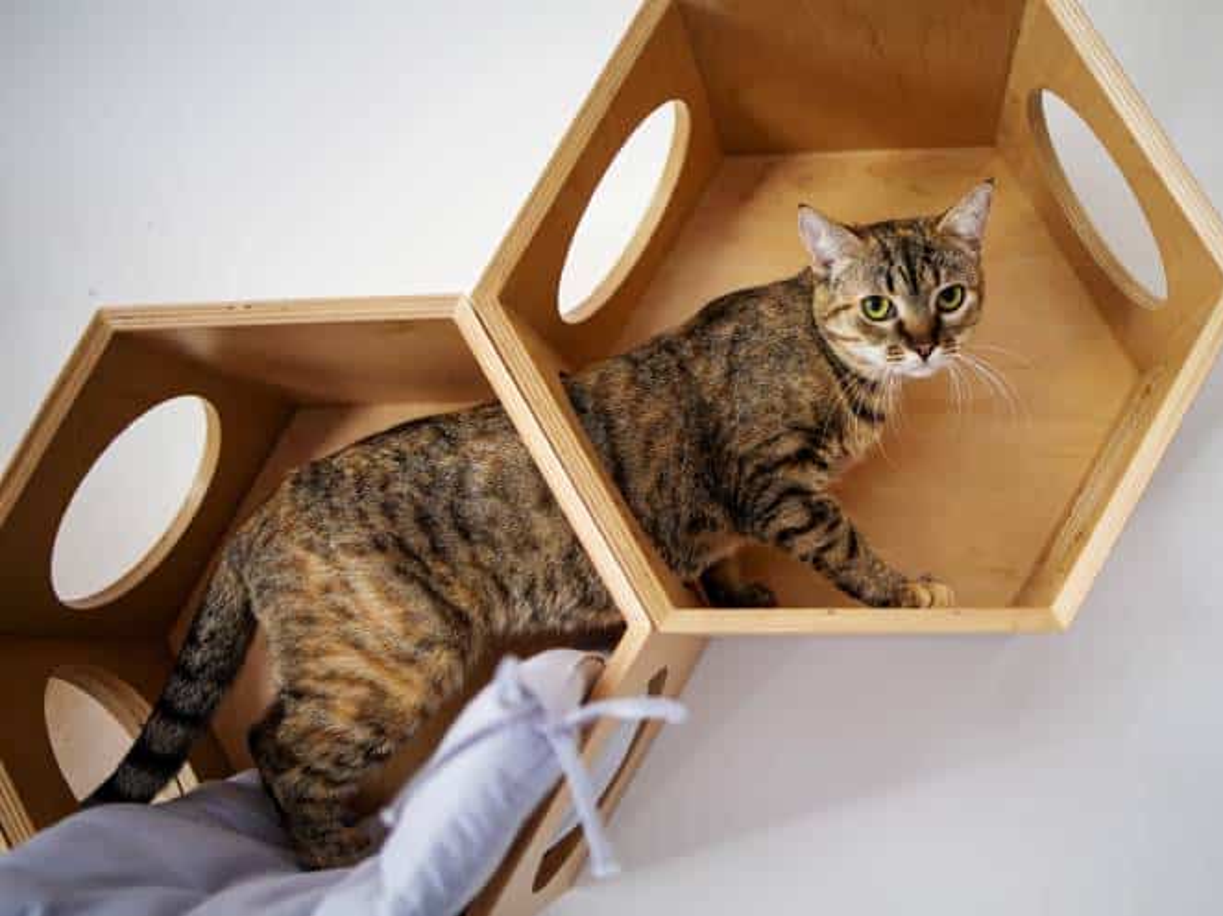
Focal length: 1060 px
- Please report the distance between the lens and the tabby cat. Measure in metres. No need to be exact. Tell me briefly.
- The depth is 0.63 m.
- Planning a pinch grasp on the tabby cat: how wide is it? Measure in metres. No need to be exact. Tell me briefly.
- Just about 0.15 m.
